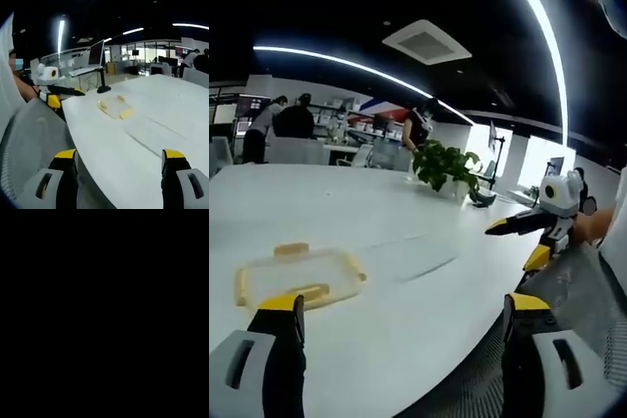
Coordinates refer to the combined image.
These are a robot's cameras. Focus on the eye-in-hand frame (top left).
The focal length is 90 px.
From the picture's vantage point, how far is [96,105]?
45.8 centimetres

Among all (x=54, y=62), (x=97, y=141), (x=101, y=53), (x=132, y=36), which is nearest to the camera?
(x=97, y=141)

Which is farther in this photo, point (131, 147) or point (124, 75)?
point (124, 75)

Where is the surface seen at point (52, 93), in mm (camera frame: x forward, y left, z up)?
(250, 161, 33)

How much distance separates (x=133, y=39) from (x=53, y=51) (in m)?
4.959

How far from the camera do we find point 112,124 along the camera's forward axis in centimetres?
31.6

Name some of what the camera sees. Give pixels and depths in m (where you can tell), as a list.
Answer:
- grey mesh chair (28,139)
- container (115,107): 0.408 m

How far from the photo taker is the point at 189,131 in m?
0.198

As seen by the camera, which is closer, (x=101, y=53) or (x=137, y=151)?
(x=137, y=151)

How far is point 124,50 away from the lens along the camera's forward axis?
5062mm

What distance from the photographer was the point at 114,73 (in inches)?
193.35

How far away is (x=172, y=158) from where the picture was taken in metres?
0.061

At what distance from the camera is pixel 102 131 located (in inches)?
11.55

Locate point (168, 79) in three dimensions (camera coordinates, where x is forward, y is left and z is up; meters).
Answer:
(0.820, -0.705, 0.297)

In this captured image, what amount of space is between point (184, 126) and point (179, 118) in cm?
4.6

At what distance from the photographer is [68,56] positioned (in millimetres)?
4802

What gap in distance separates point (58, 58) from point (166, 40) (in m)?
6.277

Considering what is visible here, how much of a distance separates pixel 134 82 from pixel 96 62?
37.7 cm
